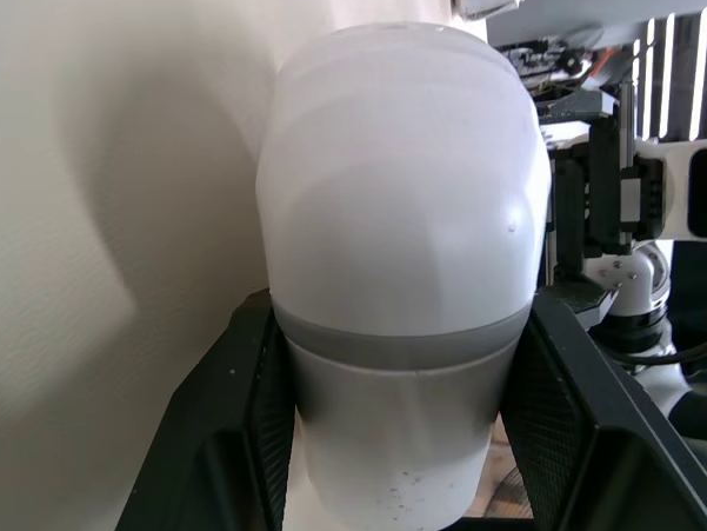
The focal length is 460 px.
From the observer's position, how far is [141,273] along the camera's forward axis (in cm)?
7.9

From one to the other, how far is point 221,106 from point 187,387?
5.8cm

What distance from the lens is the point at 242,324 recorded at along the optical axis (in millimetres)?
75

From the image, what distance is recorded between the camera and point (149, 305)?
0.262ft

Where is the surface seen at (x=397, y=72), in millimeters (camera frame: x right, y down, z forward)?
(6, -27, 65)

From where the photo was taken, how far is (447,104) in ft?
0.205

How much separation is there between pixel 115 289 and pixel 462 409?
0.196 ft

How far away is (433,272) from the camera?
0.060 meters

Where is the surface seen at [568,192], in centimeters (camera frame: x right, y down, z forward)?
(9.8, -3.3, 21.2)

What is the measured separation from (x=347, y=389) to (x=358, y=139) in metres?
0.036

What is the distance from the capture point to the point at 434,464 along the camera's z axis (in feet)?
0.266

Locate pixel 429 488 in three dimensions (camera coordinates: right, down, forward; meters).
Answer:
(0.014, 0.041, 0.085)

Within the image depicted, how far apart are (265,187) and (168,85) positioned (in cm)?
3.6

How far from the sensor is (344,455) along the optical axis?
0.081 meters

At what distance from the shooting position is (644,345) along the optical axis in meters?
0.338

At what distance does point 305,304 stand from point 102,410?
1.52 inches

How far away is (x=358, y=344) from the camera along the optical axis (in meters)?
0.064

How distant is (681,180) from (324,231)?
0.691ft
